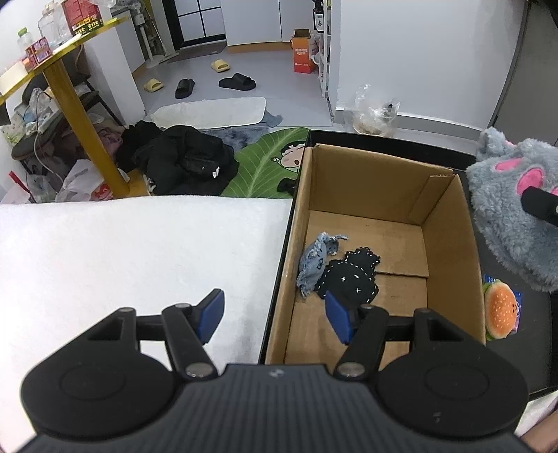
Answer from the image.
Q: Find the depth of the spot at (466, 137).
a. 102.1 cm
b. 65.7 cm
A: a
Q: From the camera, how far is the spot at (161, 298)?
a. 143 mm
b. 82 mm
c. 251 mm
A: c
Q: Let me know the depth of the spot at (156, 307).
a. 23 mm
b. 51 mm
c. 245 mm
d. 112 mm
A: c
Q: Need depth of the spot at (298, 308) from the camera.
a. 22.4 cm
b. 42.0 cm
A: a
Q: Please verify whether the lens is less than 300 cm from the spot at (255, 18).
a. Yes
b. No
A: a
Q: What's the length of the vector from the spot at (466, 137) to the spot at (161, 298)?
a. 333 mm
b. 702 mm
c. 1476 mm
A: c
